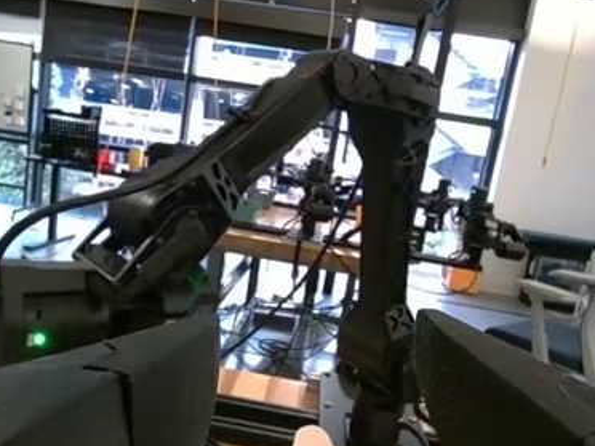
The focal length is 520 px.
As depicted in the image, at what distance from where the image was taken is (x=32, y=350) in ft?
0.959

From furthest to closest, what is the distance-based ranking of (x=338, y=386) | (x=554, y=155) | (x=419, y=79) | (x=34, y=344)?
(x=554, y=155)
(x=338, y=386)
(x=419, y=79)
(x=34, y=344)

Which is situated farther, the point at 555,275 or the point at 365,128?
the point at 555,275

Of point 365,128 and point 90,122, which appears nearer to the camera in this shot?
point 365,128

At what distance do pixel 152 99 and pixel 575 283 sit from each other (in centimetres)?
346.9

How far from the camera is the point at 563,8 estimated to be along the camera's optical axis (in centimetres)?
448.6

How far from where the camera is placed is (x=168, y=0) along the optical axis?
4370mm

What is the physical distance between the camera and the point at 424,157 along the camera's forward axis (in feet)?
1.621

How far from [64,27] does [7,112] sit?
2.938 feet

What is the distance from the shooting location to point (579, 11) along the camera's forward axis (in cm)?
447.2

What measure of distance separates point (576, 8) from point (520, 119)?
0.978 meters

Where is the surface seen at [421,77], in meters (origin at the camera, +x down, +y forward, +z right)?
(-0.126, 0.463, 0.107)

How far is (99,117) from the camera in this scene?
4199 mm

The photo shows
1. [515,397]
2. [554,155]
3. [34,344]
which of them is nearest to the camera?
[515,397]

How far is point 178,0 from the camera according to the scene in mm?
4368

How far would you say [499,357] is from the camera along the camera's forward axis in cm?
8.2

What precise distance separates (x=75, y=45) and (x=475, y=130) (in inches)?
141.35

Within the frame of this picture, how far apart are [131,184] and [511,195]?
470.0cm

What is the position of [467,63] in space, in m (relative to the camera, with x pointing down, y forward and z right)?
(-1.403, 4.698, 1.490)

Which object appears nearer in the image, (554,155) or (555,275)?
(555,275)

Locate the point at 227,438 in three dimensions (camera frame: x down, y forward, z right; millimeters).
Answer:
(240, 560, -78)

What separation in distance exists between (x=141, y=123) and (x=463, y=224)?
10.415 feet

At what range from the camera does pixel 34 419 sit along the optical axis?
0.041m
